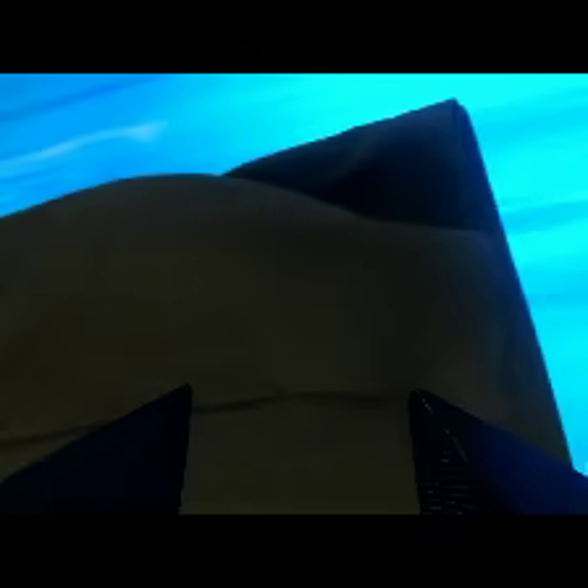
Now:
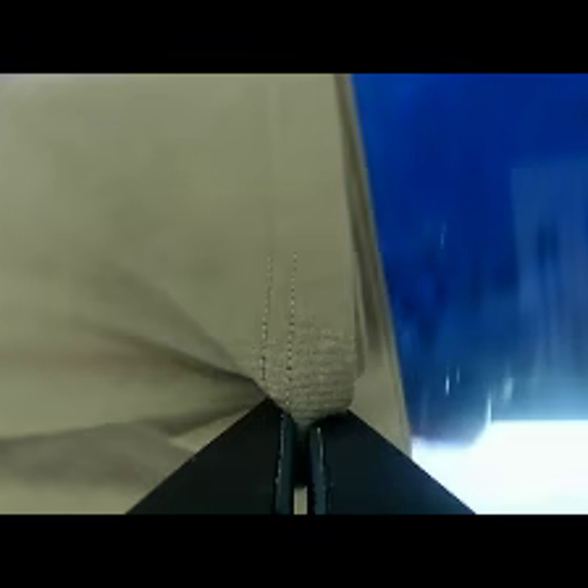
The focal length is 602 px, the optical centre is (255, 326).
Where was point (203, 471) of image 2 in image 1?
on the gripper
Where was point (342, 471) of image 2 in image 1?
on the gripper
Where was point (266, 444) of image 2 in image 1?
on the gripper
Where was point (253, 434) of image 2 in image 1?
on the gripper
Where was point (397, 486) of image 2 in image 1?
on the gripper
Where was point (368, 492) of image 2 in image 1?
on the gripper
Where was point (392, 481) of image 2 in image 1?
on the gripper
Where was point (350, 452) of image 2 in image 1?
on the gripper
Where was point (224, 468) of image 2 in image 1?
on the gripper
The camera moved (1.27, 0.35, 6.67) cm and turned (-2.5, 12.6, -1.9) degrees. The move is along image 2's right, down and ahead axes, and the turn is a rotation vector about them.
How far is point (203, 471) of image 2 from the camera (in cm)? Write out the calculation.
Match in image 1: it moves with the camera, so can't triangulate
Depth ≈ 11.9 cm
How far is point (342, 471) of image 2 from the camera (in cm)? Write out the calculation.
Match in image 1: it moves with the camera, so can't triangulate
Depth ≈ 12.1 cm
